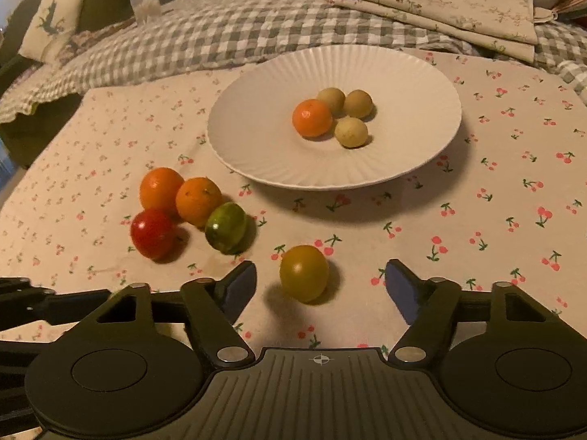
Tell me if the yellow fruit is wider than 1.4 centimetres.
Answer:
Yes.
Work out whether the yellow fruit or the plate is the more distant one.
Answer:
The plate.
